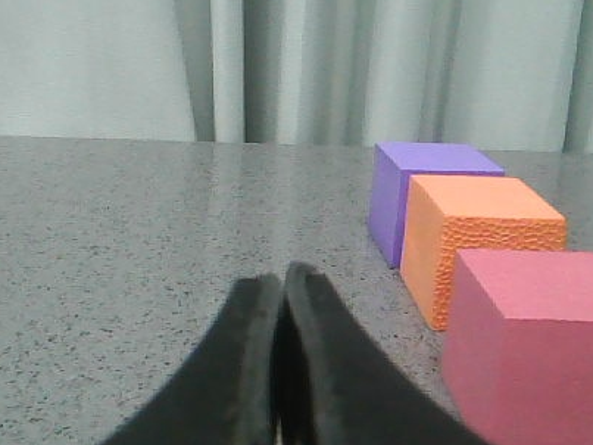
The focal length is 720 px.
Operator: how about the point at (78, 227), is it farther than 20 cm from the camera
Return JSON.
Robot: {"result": true}
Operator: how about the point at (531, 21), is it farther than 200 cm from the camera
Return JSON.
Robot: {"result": false}
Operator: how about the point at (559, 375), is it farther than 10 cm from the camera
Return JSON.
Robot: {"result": true}
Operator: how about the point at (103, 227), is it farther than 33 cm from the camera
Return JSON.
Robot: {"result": true}
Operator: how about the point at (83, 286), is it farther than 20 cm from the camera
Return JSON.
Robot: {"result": true}
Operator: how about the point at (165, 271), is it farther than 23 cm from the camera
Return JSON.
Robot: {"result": true}
